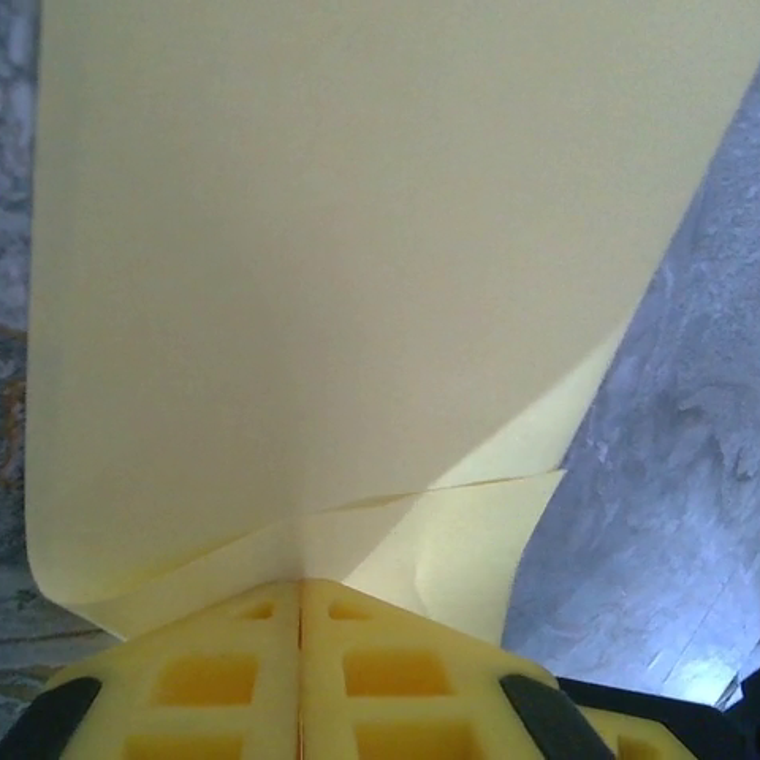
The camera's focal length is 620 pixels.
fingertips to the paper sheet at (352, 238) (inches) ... 2.2
